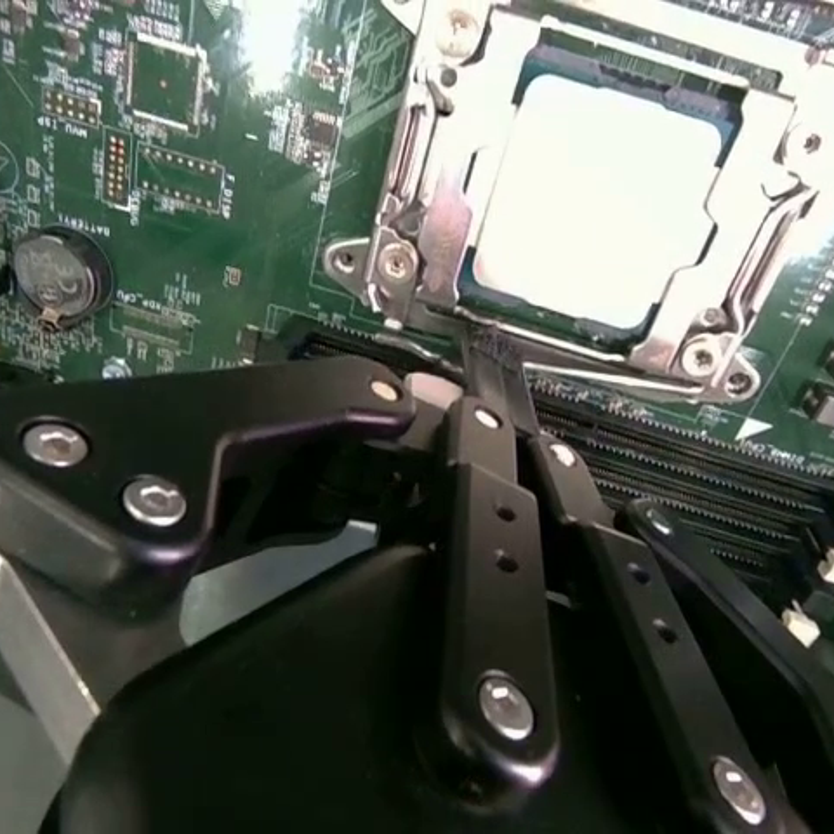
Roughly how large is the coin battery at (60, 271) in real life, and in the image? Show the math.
Real size ≈ 2.2 cm
Edges: (40, 230), (84, 319)
Size in the image = √((84 − 40)² + (319 − 230)²) = 99 px
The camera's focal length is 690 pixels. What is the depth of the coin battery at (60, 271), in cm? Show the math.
Depth = focal length × real size ÷ size in the image = 690 × 2.2 ÷ 99 = 15.3 cm
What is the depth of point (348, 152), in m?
0.14
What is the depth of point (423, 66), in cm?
13.1
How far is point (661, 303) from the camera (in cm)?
14.4
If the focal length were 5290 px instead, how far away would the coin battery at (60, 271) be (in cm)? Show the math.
Depth = focal length × real size ÷ size in the image = 5290 × 2.2 ÷ 99 = 117.6 cm
